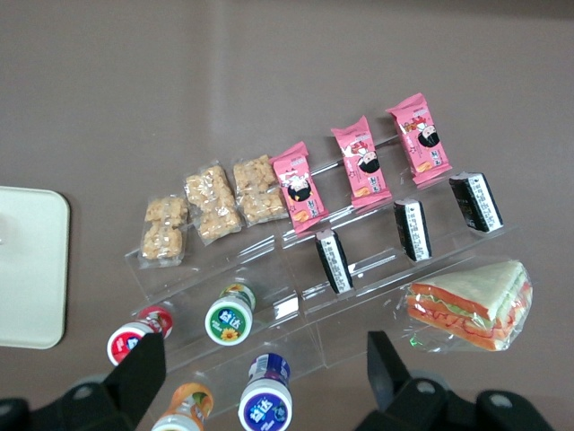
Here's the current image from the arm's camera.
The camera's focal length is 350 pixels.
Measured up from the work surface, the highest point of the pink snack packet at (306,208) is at 68 mm.
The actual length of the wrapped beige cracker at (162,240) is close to 111 mm.
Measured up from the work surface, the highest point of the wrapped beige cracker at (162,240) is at 59 mm.
